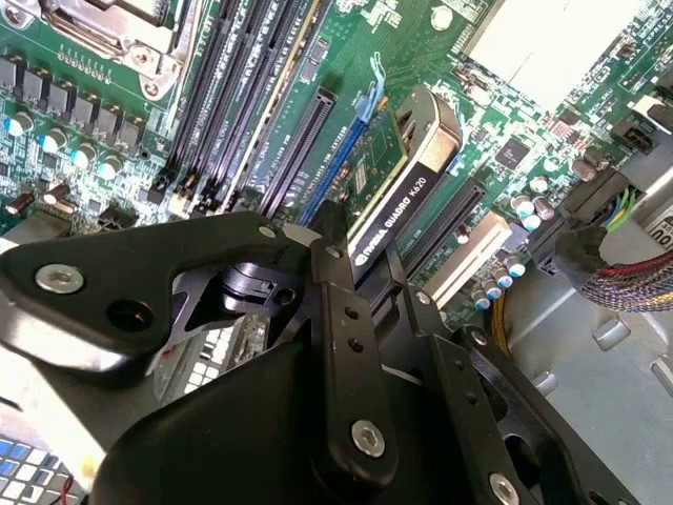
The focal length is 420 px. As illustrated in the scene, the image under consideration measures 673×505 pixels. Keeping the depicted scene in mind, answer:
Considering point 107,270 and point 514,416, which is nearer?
point 107,270

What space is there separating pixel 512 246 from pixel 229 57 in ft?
0.53

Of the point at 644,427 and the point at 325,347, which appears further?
the point at 644,427

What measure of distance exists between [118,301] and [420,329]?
7.0cm

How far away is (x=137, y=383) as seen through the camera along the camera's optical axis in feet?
0.22

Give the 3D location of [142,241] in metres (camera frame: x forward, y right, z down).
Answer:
(0.082, -0.038, -0.002)

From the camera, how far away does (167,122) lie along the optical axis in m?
0.19

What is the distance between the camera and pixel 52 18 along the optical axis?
6.43 inches

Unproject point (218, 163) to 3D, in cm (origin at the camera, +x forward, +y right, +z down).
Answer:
(19.5, -5.5, -4.1)

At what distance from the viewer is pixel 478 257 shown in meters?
0.20

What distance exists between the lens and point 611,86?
173 mm

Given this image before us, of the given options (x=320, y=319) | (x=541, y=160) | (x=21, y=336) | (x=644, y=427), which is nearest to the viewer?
(x=21, y=336)

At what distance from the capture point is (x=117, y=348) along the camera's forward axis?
61 mm

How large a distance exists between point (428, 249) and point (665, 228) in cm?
9.9

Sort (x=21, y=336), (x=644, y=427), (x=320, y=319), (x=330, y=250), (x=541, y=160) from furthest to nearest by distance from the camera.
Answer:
(x=541, y=160), (x=644, y=427), (x=330, y=250), (x=320, y=319), (x=21, y=336)

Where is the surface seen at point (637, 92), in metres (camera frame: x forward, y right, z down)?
(0.174, 0.128, -0.067)

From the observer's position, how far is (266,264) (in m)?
0.10

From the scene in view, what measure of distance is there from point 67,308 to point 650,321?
190mm

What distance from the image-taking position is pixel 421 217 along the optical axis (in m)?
0.21

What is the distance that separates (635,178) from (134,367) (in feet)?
0.70

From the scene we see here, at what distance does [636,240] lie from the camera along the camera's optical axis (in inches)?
6.99

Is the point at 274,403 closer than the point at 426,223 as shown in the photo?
Yes

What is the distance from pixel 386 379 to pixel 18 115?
7.91 inches
